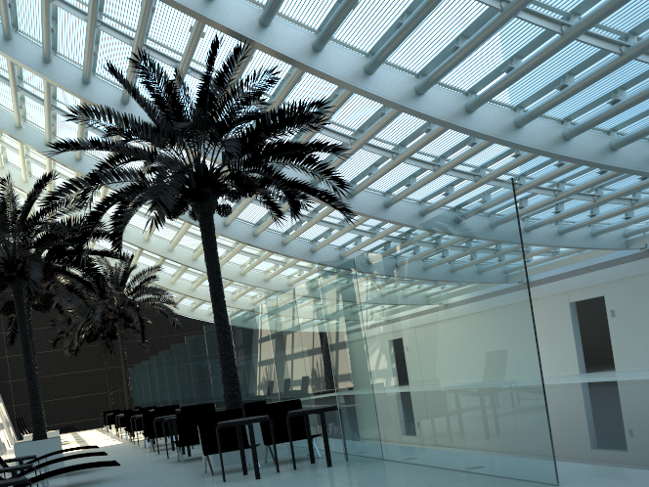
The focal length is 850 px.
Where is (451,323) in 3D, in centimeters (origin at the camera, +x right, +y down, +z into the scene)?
(129, 82, 881)

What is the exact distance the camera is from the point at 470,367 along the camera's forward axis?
8479mm

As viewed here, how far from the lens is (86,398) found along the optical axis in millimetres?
41800

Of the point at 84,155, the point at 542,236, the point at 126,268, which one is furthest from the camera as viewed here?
the point at 126,268

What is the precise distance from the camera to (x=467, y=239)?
8360mm

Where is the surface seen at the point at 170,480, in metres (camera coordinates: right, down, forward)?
(-2.20, 3.38, 11.78)

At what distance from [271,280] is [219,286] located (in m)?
18.7

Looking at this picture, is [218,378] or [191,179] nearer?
[191,179]

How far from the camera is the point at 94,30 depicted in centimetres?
1707

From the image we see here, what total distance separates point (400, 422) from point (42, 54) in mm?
13369

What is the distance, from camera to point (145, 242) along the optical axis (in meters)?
31.6

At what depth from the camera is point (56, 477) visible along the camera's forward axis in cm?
1499

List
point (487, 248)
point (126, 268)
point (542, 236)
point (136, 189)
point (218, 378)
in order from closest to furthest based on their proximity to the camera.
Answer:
point (487, 248) < point (136, 189) < point (218, 378) < point (542, 236) < point (126, 268)

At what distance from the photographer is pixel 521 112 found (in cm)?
1584

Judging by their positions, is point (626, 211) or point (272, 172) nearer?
point (272, 172)

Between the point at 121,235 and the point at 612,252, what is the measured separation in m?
15.5

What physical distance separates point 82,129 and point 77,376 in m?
22.4

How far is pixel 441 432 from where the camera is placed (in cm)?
920

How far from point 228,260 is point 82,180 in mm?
17128

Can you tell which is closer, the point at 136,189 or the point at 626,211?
the point at 136,189

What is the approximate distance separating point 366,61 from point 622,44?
4069 mm

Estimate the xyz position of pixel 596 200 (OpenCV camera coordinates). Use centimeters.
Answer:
(597, -87, 1968)

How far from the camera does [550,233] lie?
22.7 m
